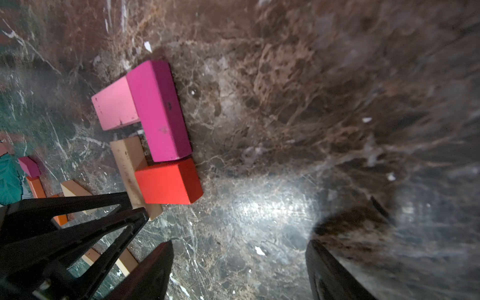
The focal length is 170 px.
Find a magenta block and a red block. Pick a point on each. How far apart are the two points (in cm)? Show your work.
Magenta block: at (150, 80), depth: about 10.5 cm
Red block: at (169, 181), depth: about 12.5 cm
Offset across the image: about 6.2 cm
Depth offset = 12.5 - 10.5 = 2.0 cm
Straight-line distance = sqrt(offset across the image^2 + depth offset^2) = sqrt(6.2^2 + 2.0^2) = 6.5 cm
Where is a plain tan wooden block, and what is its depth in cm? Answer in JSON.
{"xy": [72, 190], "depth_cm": 26.4}
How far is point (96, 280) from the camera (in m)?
0.129
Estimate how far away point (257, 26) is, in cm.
8.1
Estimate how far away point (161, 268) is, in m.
0.082
